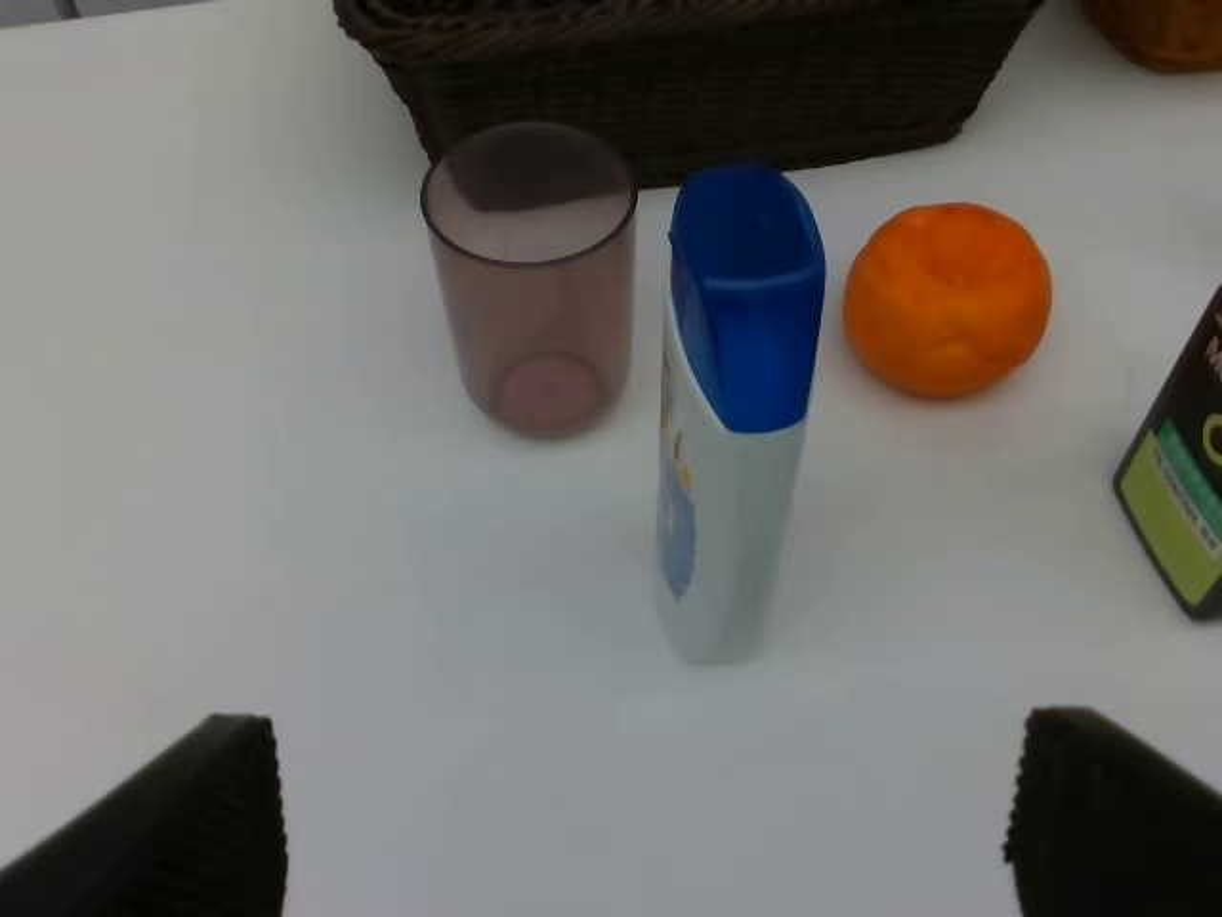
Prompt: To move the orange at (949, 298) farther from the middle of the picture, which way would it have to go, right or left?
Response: Right

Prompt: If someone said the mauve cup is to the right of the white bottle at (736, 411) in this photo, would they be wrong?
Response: Yes

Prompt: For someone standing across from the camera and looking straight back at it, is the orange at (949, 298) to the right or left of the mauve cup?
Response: Left

